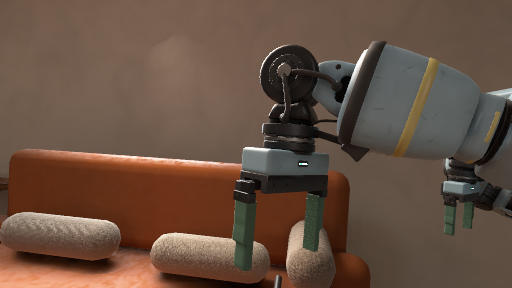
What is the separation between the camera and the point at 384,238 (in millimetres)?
2211

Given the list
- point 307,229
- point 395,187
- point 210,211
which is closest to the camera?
point 307,229

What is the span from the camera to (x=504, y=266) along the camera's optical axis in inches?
82.40

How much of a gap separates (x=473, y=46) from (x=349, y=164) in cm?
120.1

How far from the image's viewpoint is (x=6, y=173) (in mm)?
2689

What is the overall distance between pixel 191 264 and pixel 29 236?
0.937 metres

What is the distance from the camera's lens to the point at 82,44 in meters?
2.556

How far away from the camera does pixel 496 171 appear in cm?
27.9

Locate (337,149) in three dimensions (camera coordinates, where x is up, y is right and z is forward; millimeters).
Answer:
(-42, 622, 2251)

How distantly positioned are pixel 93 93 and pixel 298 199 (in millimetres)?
1999

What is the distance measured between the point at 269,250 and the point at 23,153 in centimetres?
177.5

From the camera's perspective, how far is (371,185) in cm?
221.8

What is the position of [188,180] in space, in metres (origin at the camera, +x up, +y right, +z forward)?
(-0.223, -0.412, 1.802)

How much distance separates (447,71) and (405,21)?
226.6cm

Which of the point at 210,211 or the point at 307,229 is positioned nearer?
the point at 307,229

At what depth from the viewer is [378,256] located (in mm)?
2219

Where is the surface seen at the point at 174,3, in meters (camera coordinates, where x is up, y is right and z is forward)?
(1.155, -0.670, 2.426)

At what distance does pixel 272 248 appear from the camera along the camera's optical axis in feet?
5.683

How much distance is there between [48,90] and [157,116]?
1053 millimetres

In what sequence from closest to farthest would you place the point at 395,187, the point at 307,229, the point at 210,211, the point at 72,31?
the point at 307,229
the point at 210,211
the point at 395,187
the point at 72,31

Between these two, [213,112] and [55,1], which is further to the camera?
[55,1]

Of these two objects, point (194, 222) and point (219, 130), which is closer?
point (194, 222)

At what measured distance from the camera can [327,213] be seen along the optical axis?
1.682 metres
